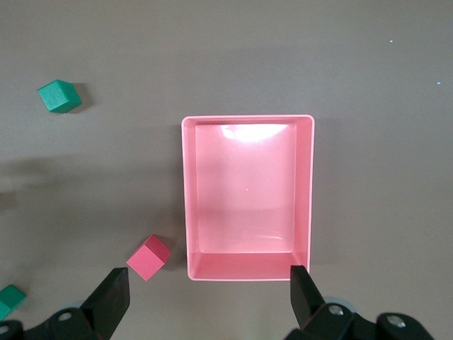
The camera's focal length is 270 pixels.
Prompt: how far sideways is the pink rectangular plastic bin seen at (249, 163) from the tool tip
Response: 62 mm right

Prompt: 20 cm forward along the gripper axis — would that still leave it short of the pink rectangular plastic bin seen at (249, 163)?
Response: Yes

